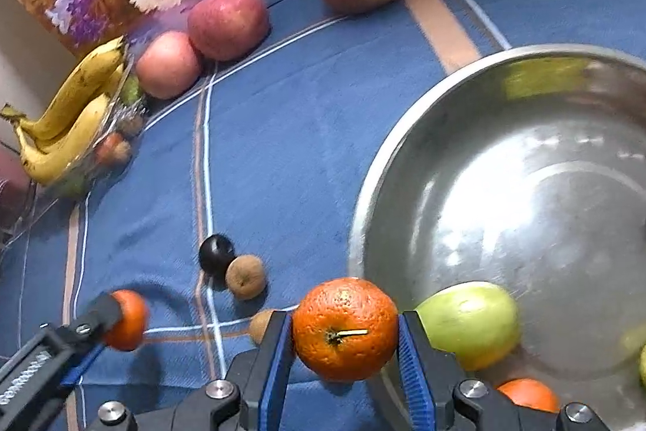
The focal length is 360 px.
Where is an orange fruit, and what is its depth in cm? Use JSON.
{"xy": [529, 394], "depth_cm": 12.4}
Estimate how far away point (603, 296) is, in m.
0.144
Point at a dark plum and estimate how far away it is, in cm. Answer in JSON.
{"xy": [217, 252], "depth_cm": 22.1}
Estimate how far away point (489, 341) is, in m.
0.133
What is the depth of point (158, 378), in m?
0.231
